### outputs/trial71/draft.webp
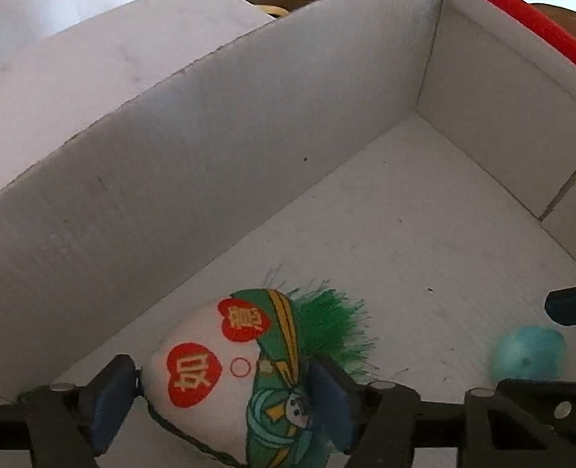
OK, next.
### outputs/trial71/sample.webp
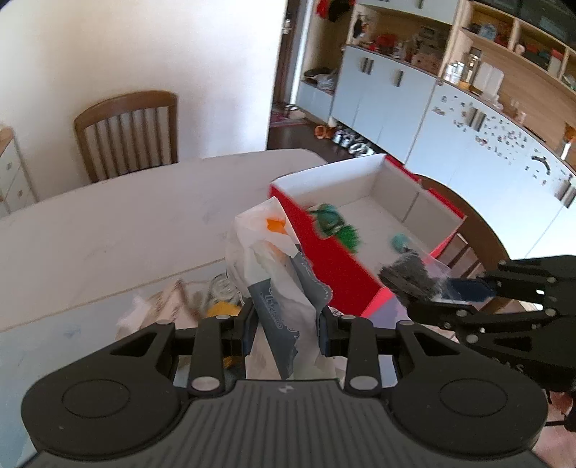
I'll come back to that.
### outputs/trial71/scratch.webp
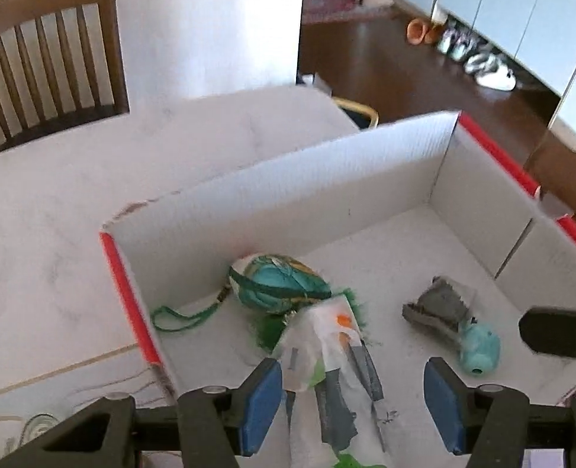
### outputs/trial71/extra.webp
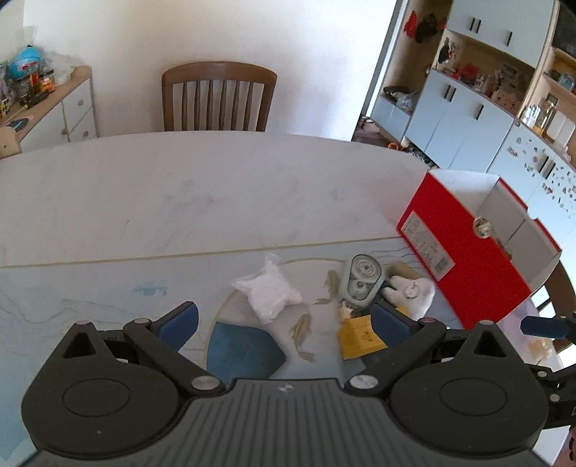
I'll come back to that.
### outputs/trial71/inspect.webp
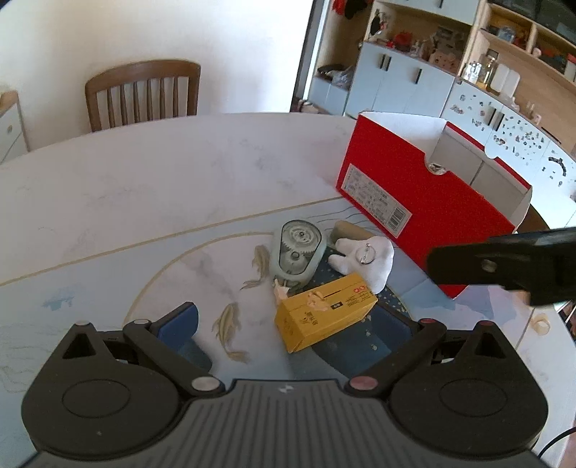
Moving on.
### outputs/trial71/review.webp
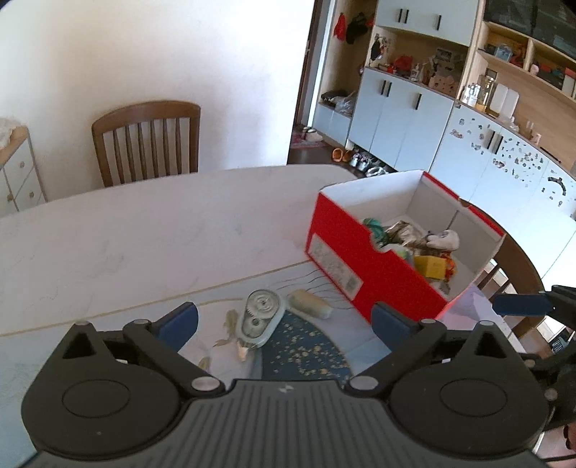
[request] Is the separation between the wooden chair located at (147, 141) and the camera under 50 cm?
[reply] no
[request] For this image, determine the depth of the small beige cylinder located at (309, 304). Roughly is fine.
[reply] 31 cm
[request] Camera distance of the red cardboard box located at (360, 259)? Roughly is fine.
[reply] 31 cm
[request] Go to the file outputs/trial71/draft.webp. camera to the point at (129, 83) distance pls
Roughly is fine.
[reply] 28 cm
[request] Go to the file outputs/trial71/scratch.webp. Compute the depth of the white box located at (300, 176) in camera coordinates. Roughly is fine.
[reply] 30 cm
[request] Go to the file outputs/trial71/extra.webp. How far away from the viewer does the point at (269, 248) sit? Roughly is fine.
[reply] 31 cm
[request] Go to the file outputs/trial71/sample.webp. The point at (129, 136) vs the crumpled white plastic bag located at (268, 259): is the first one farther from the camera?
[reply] yes
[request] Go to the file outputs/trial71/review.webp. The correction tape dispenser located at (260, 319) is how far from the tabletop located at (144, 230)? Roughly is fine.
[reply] 24 cm
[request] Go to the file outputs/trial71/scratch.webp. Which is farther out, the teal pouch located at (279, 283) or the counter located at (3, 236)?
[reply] the counter
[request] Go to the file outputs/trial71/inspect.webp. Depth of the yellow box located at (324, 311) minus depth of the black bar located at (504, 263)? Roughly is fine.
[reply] 9 cm
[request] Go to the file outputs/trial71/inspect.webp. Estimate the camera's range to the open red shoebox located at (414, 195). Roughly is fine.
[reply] 25 cm
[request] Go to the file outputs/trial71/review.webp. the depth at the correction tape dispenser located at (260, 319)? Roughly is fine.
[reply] 29 cm
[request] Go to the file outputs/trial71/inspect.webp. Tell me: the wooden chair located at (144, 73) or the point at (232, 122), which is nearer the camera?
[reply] the point at (232, 122)
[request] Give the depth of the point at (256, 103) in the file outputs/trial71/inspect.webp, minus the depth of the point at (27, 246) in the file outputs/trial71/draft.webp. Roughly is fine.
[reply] 105 cm
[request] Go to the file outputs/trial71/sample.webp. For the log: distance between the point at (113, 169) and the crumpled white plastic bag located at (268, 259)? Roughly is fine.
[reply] 119 cm
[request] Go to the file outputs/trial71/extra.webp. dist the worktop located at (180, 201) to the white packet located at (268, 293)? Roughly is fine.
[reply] 18 cm
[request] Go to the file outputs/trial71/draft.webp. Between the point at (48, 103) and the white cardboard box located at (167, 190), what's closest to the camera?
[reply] the white cardboard box located at (167, 190)
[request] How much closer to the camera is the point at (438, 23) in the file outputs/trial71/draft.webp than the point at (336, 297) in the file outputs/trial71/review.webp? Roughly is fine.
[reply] 14 cm
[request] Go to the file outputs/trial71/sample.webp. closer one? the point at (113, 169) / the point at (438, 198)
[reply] the point at (438, 198)
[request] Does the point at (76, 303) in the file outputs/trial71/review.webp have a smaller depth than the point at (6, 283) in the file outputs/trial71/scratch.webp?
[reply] yes
